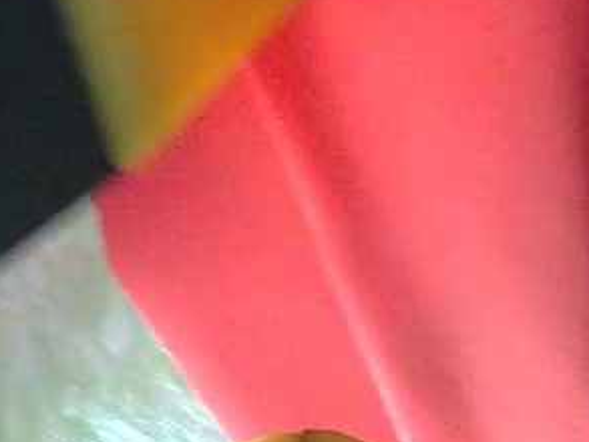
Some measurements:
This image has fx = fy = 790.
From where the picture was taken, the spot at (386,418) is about 11.6 centimeters away.
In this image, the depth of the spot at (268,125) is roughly 11.3 centimeters.
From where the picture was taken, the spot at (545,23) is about 8.2 centimeters away.
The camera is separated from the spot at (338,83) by 10.2 centimeters.
